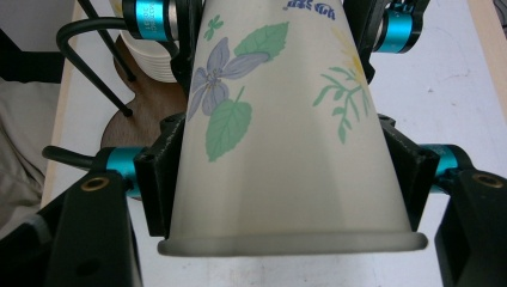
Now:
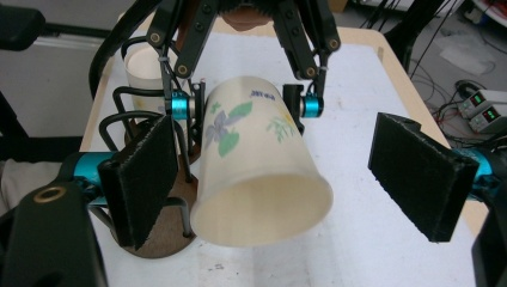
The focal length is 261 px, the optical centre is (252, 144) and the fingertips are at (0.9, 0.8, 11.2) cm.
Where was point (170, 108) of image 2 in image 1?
[133, 16]
